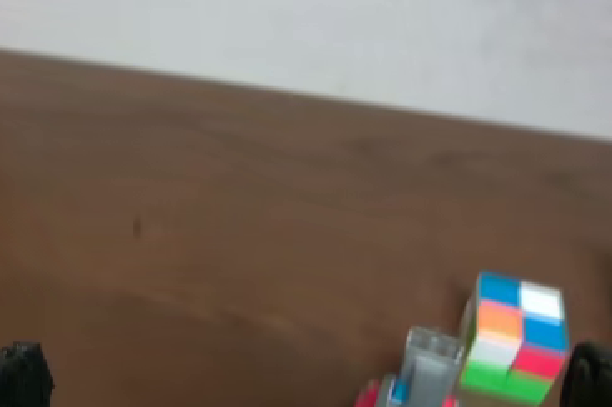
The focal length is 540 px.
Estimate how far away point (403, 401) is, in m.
0.232
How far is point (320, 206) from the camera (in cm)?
46.3
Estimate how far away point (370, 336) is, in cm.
35.2
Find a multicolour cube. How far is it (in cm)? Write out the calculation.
Position in the image: (516, 313)
Edges: (500, 394), (529, 283)
Span in the image = √((529 - 500)² + (394 - 283)²) = 115 px
Real span ≈ 6.8 cm
Distance = focal length × real span / span in the image = 540 × 6.8 / 115 = 31.9 cm
